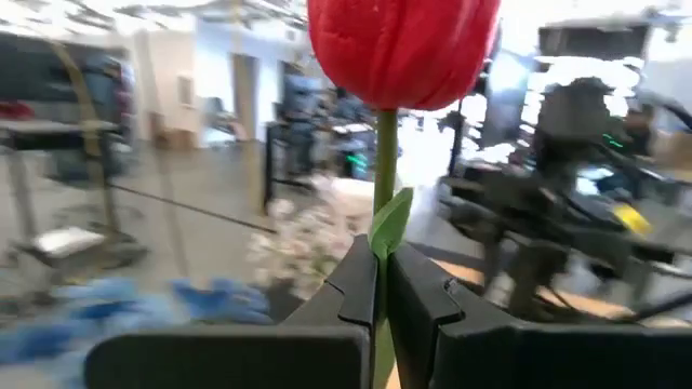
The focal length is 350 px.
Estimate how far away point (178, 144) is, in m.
4.959
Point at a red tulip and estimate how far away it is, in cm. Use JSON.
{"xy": [402, 49], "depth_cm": 7.9}
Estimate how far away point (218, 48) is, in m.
4.700
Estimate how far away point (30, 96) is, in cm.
195.2
